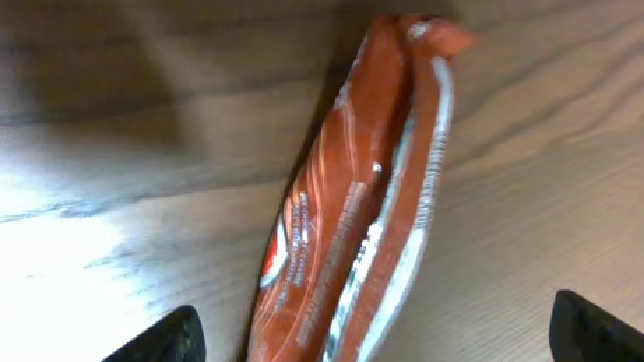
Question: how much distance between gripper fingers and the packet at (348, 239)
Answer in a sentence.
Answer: The Euclidean distance from the gripper fingertips to the packet at (348, 239) is 39 millimetres.

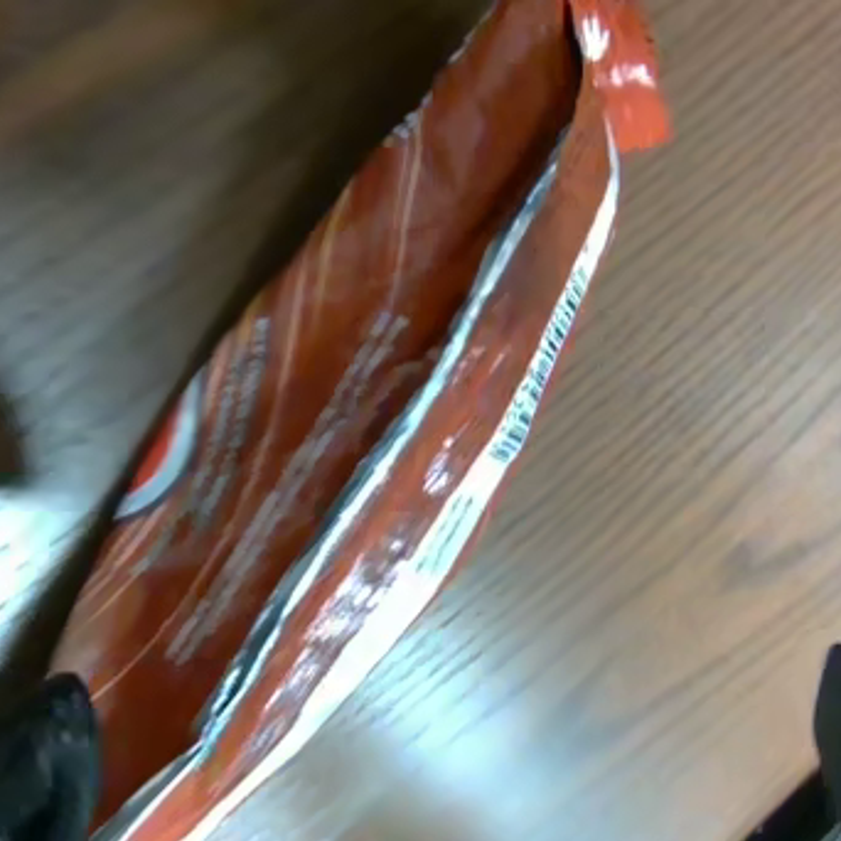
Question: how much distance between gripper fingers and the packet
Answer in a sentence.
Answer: The Euclidean distance from the gripper fingertips to the packet is 38 millimetres.

